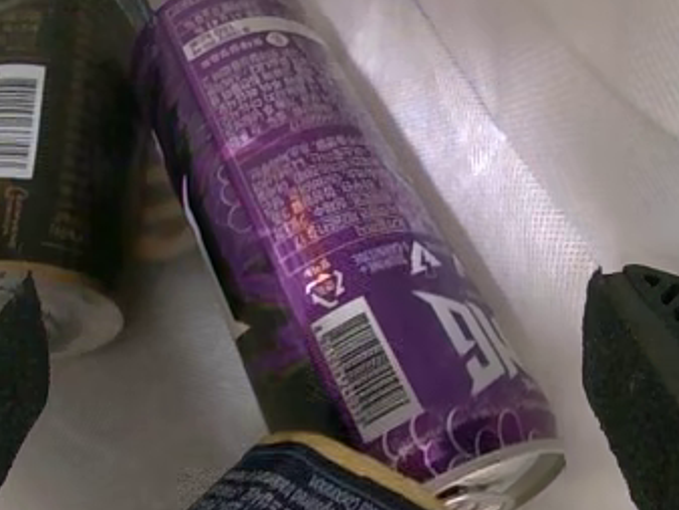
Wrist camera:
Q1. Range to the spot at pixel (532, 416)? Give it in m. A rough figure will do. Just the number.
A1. 0.16

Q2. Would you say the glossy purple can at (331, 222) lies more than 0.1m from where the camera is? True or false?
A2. True.

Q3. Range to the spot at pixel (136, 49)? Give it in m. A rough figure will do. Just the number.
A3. 0.22

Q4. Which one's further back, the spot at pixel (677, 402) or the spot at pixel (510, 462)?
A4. spot at pixel (510, 462)

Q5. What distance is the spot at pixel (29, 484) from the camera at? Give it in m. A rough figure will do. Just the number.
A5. 0.22

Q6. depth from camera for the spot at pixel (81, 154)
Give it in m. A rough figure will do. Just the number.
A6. 0.21

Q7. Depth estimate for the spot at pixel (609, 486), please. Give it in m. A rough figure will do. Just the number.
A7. 0.19

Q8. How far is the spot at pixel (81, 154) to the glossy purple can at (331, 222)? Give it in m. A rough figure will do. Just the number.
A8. 0.08

